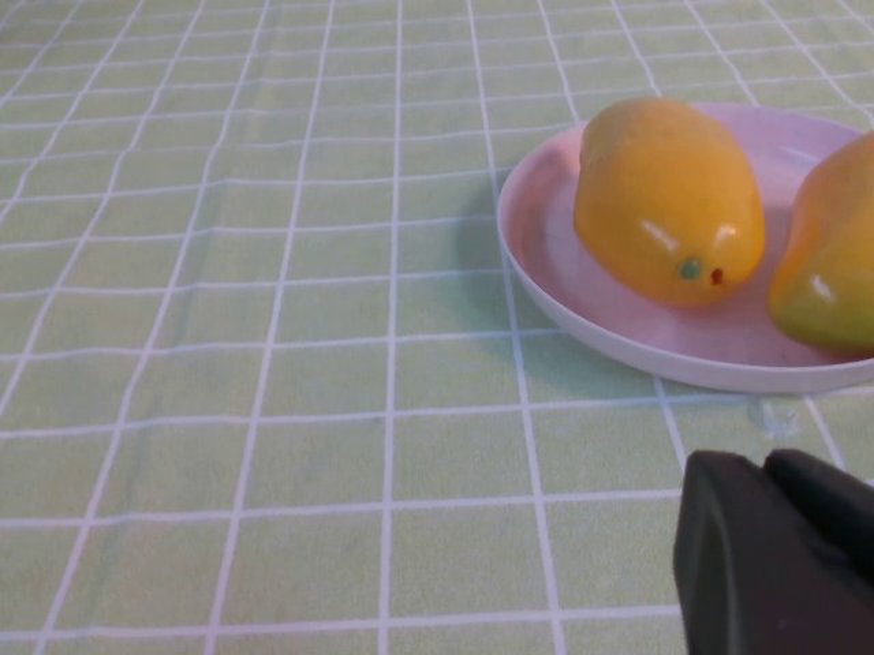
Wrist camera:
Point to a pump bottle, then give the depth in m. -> I can't see the pump bottle here.
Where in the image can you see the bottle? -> I'd need a view that shows the bottle, and this one doesn't.
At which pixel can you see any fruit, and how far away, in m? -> x=669, y=198, 0.289 m
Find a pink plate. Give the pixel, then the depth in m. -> x=546, y=258, 0.355 m
